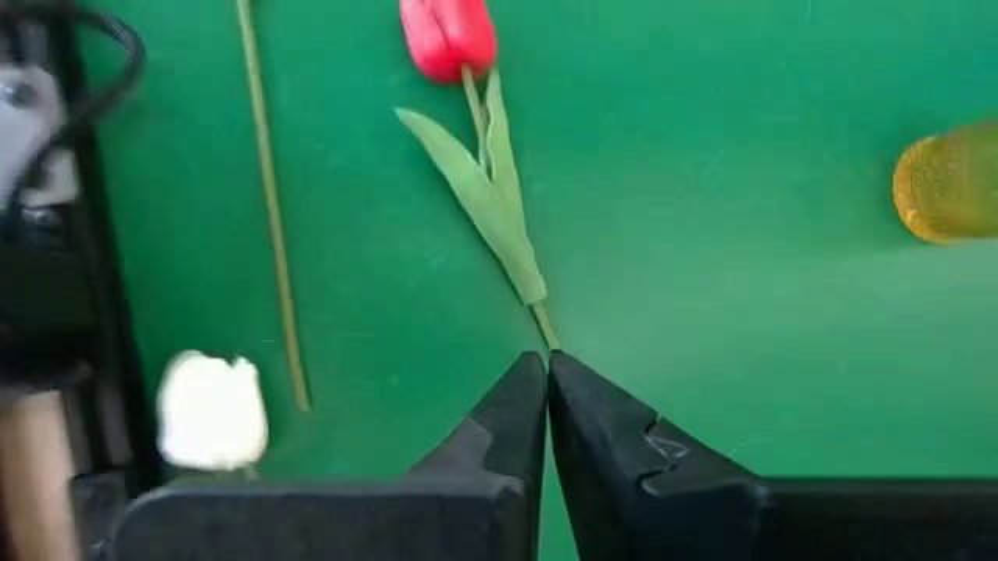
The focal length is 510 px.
Q1. To bring the yellow vase to the middle of the view, should the image content be dragged left or right?
A1. Left

Q2. Where would the yellow vase land, top or bottom, once the image is given a quarter-turn counterclockwise?
A2. Top

